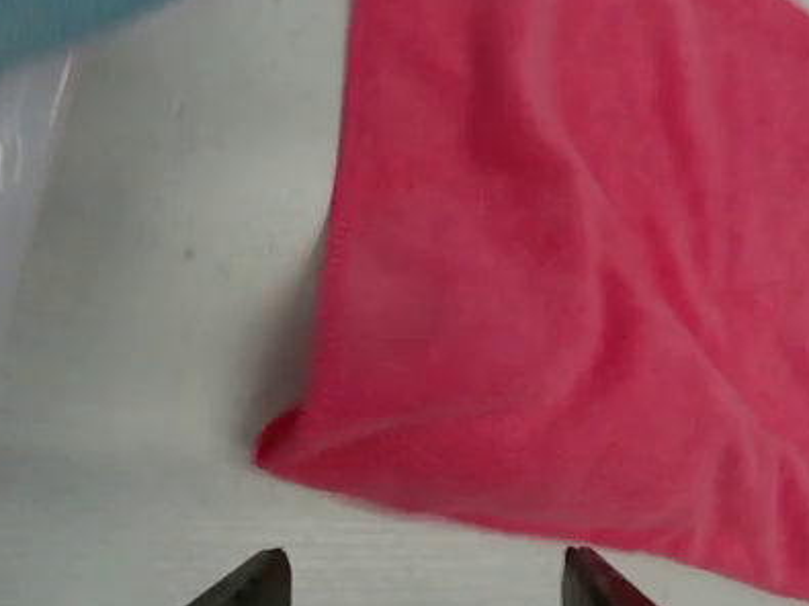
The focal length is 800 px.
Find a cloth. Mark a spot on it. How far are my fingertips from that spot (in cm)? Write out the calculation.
Where the fingertips would meet: pixel (428, 556), depth ≈ 14.8 cm
Cloth: pixel (678, 293), depth ≈ 32.9 cm
Ahead = object depth - fingertip depth = 32.9 - 14.8 = 18.1 cm
Right of the fingertips ≈ 9.3 cm
Down from the fingertips ≈ -7.8 cm
Total distance = sqrt(ahead^2 + right^2 + down^2) = sqrt(18.1^2 + 9.3^2 + (-7.8)^2) = 21.8 cm
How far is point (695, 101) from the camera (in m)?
0.318
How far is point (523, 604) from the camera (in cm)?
32.8
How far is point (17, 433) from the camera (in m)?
0.238
